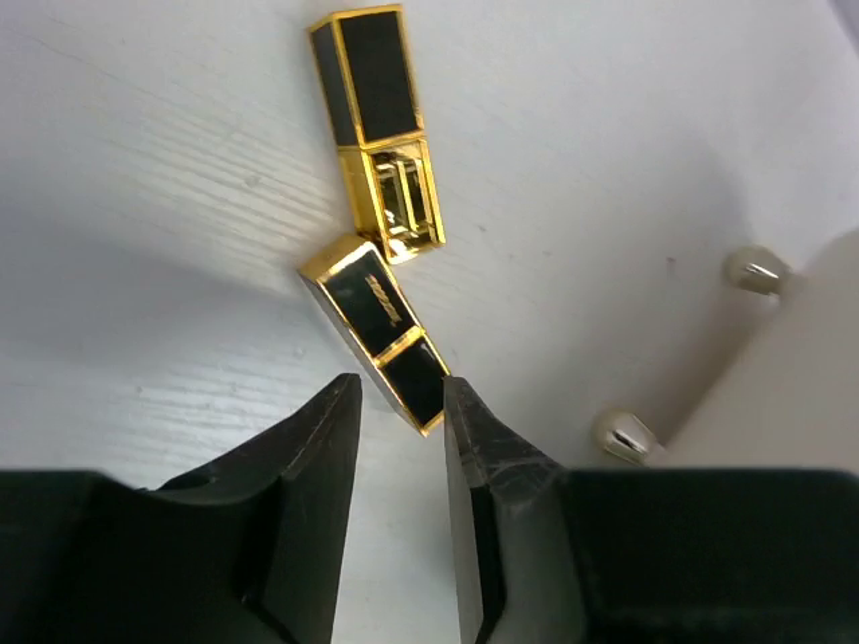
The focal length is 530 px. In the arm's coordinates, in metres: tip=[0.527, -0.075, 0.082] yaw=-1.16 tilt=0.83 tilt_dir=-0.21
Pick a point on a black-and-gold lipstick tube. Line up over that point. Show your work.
Black-and-gold lipstick tube: at (359, 46)
Where the gripper would land: (325, 341)
Error right in the image ≈ 0.004 m
Error up in the image ≈ 0.095 m
Image right, in the arm's axes = (cos(yaw), sin(yaw)) = (cos(-1.16), sin(-1.16)) = (0.399, -0.917)
Image up, in the arm's axes = (-sin(yaw), cos(yaw)) = (0.917, 0.399)
Move = error right × image right + error up × image up = 0.004 × (0.399, -0.917) + 0.095 × (0.917, 0.399) = (0.089, 0.034) m
Target = tip + move = (0.527, -0.075) + (0.089, 0.034) = (0.616, -0.041) m
Length of the move = √(0.089² + 0.034²) = 0.095 m
Lined up before the move (within 0.02 m)? 0.095 ≥ 0.02, so no
